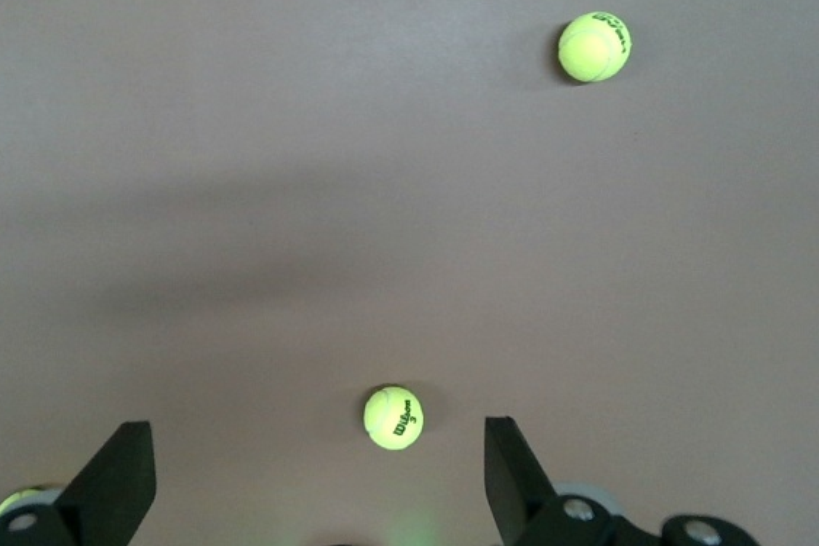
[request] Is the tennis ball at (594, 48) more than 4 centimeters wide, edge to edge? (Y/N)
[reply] Y.
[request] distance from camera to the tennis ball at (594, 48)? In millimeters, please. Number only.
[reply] 528
